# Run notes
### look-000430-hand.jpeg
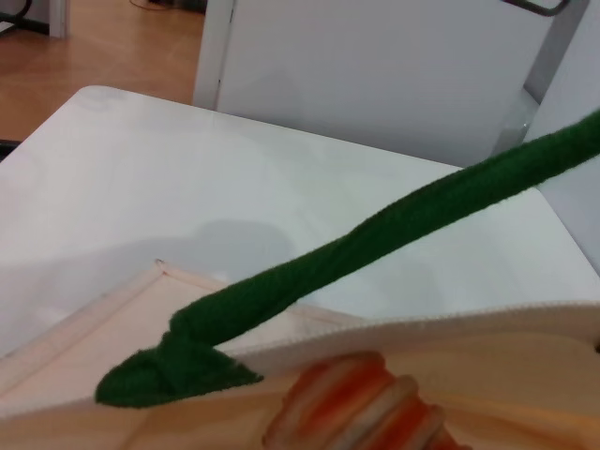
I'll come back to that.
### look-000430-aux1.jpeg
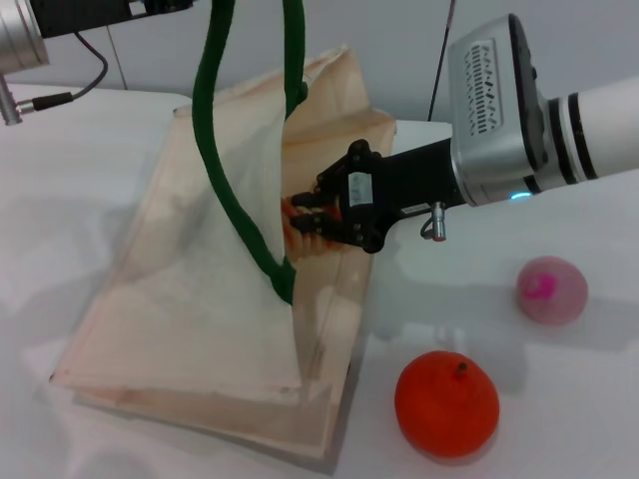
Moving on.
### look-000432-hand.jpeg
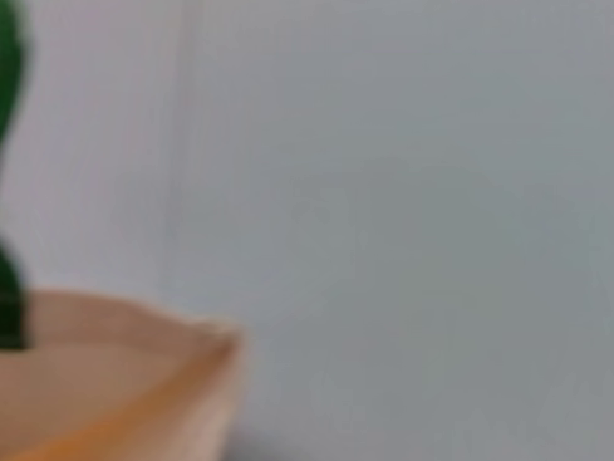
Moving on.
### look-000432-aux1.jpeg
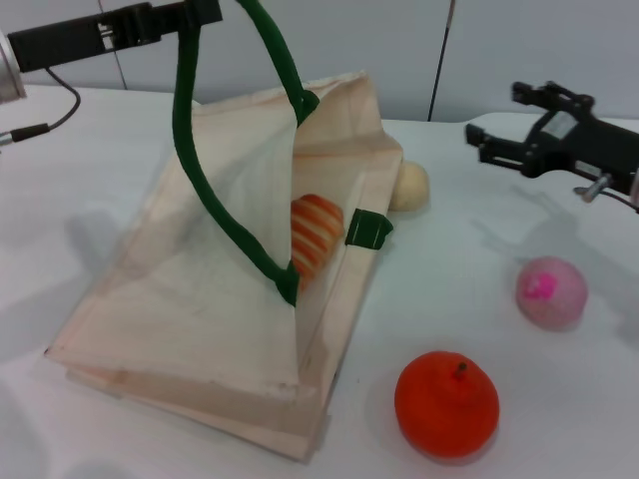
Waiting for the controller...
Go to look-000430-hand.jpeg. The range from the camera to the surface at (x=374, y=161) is 27.7 inches.
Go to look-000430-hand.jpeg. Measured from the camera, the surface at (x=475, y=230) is 24.4 inches away.
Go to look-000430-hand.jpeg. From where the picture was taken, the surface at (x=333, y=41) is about 27.6 inches away.
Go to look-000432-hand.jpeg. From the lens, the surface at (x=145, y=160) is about 26.7 inches away.
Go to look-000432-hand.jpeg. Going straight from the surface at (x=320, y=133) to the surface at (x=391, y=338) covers 6.1 inches.
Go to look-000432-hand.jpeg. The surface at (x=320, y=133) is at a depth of 21.5 inches.
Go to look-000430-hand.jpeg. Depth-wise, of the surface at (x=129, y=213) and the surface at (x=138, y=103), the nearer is the surface at (x=129, y=213).
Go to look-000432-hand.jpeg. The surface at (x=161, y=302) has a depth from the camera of 26.9 inches.
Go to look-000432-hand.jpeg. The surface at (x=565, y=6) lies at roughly 16.8 inches from the camera.
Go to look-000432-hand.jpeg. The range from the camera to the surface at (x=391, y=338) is 20.5 inches.
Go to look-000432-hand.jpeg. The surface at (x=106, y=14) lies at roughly 27.3 inches from the camera.
